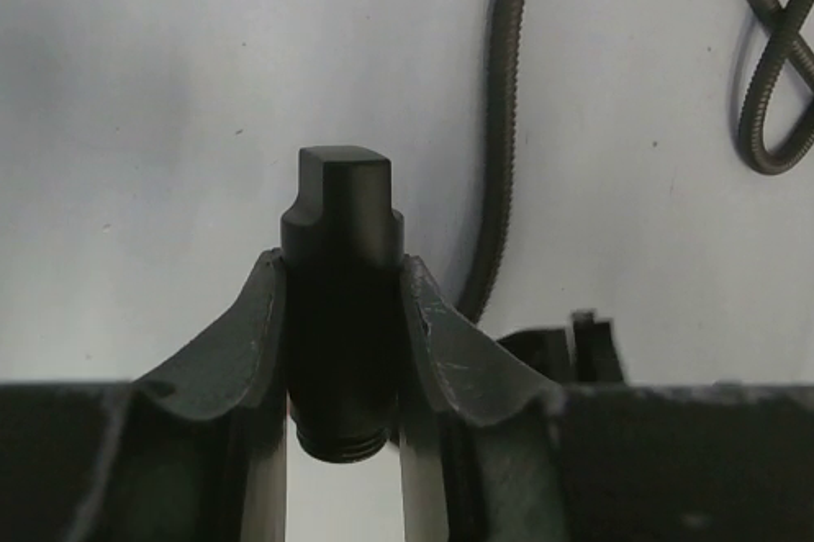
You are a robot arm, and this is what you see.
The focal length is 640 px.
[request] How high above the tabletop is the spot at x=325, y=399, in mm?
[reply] Relative to the tabletop, the height of the spot at x=325, y=399 is 127 mm.
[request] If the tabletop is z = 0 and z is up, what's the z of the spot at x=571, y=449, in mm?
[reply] The spot at x=571, y=449 is 207 mm above the tabletop.
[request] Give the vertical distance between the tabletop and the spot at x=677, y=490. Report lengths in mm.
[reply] The spot at x=677, y=490 is 212 mm above the tabletop.
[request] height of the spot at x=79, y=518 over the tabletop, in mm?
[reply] Relative to the tabletop, the height of the spot at x=79, y=518 is 196 mm.
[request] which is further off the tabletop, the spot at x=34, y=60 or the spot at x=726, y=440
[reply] The one that's higher is the spot at x=726, y=440.
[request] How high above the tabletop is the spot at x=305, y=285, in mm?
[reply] Measured up from the tabletop, the spot at x=305, y=285 is at 122 mm.
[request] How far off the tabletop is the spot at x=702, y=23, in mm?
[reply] Measured up from the tabletop, the spot at x=702, y=23 is at 0 mm.
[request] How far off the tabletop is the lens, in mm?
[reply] The lens's height over the tabletop is 229 mm.
